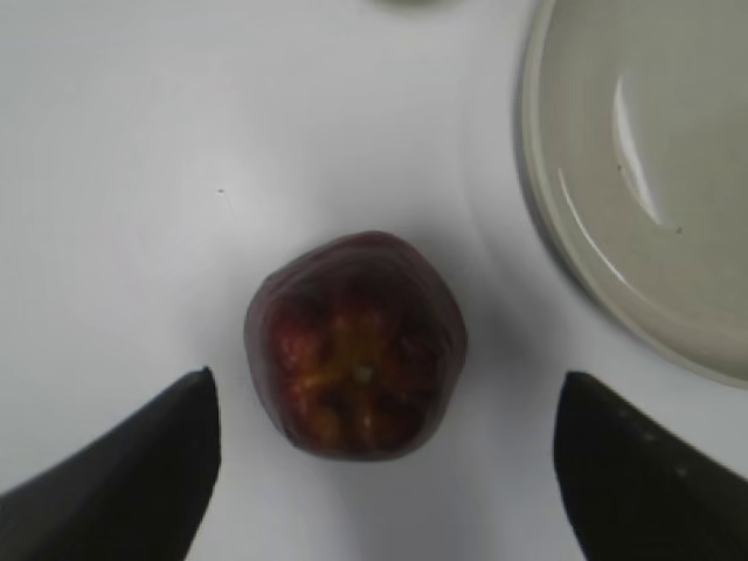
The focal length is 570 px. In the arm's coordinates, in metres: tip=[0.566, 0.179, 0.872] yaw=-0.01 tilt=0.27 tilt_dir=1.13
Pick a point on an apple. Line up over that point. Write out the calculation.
Apple: at (357, 344)
Going straight down, the gripper lands at: (370, 368)
Gap right in the picture ~ -0.003 m
Gap up in the picture ~ 0.006 m
Picture right, in the arm's axes = (cos(yaw), sin(yaw)) = (cos(-0.01), sin(-0.01)) = (1.000, -0.010)
Picture up, in the arm's axes = (-sin(yaw), cos(yaw)) = (0.010, 1.000)
Move = gap right * picture right + gap up * picture up = -0.003 * (1.000, -0.010) + 0.006 * (0.010, 1.000) = (-0.003, 0.006) m
Goal = tip + move = (0.566, 0.179) + (-0.003, 0.006) = (0.563, 0.185) m
Distance to move = sqrt((-0.003)**2 + 0.006**2) = 0.007 m
Lined up before moving (within 0.02 m)? 0.007 < 0.02, so yes
